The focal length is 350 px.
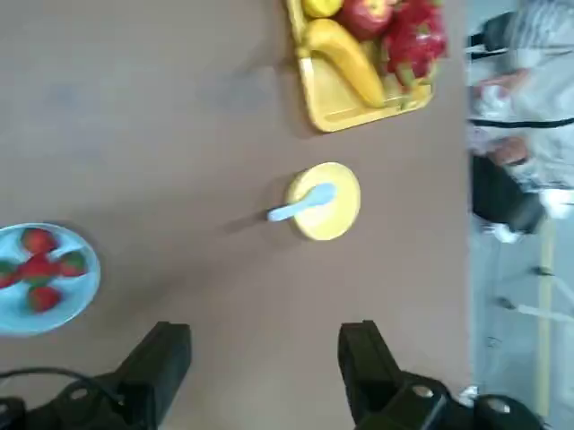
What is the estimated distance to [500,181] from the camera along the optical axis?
0.793 metres

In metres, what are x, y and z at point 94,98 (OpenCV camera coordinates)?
(-0.228, -0.141, 0.401)

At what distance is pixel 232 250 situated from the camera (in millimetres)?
518

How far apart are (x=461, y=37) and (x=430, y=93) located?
0.164 m

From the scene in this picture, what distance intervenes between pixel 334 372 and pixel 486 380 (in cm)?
233.4

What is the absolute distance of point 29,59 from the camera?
367 mm

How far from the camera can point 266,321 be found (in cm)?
56.7

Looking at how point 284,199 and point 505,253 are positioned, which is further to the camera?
point 505,253

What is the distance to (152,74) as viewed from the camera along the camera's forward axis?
427 mm

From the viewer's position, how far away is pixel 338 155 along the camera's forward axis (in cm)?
58.3

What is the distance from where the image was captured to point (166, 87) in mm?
437

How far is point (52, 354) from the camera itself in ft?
1.391

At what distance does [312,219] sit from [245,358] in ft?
0.820

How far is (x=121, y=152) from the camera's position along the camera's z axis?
424 millimetres

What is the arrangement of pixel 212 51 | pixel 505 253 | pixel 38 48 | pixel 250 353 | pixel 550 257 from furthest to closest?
pixel 550 257
pixel 505 253
pixel 250 353
pixel 212 51
pixel 38 48

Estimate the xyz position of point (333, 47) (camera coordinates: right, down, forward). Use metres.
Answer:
(0.062, -0.245, 0.491)

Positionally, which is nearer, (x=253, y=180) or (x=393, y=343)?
(x=253, y=180)

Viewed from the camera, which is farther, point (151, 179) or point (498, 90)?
point (498, 90)

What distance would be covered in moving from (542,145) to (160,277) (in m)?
1.098

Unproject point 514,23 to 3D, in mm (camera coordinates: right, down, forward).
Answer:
(619, -539, 949)

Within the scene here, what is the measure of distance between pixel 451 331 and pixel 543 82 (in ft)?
2.392

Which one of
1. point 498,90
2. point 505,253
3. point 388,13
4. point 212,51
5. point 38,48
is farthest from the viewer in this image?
point 505,253

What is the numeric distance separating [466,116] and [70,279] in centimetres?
76.4
